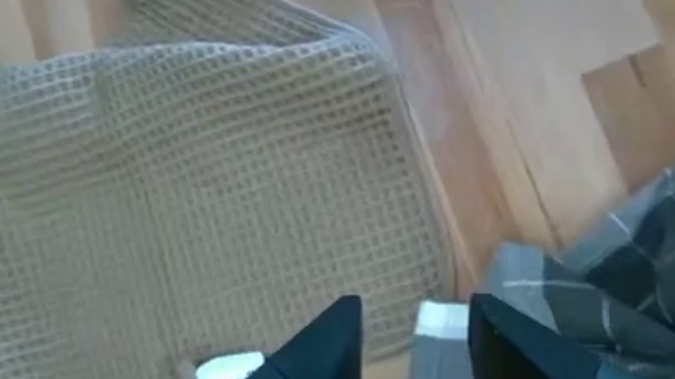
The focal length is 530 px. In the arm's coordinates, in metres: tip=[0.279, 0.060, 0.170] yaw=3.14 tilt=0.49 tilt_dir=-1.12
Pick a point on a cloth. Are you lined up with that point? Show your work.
Cloth: pixel (175, 172)
Going straight down, the gripper lands at: (468, 288)
Offset right in the image ≈ -0.176 m
Offset up in the image ≈ 0.069 m
Image right, in the arm's axes = (cos(yaw), sin(yaw)) = (cos(3.14), sin(3.14)) = (-1.000, 0.002)
Image up, in the arm's axes = (-sin(yaw), cos(yaw)) = (-0.002, -1.000)
Move = offset right × image right + offset up × image up = -0.176 × (-1.000, 0.002) + 0.069 × (-0.002, -1.000) = (0.176, -0.069) m
Target = tip + move = (0.279, 0.060) + (0.176, -0.069) = (0.455, -0.009) m
Distance to move = √(0.176² + (-0.069)²) = 0.189 m
Lined up (within 0.02 m)? 0.189 ≥ 0.02, so no
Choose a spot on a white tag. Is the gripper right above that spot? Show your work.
White tag: pixel (226, 369)
Going straight down, the gripper lands at: (468, 288)
Offset right in the image ≈ -0.140 m
Offset up in the image ≈ -0.049 m
Image right, in the arm's axes = (cos(yaw), sin(yaw)) = (cos(3.14), sin(3.14)) = (-1.000, 0.002)
Image up, in the arm's axes = (-sin(yaw), cos(yaw)) = (-0.002, -1.000)
Move = offset right × image right + offset up × image up = -0.140 × (-1.000, 0.002) + (-0.049) × (-0.002, -1.000) = (0.140, 0.049) m
Target = tip + move = (0.279, 0.060) + (0.140, 0.049) = (0.419, 0.109) m
Distance to move = √(0.140² + 0.049²) = 0.148 m
Lined up (within 0.02 m)? 0.148 ≥ 0.02, so no
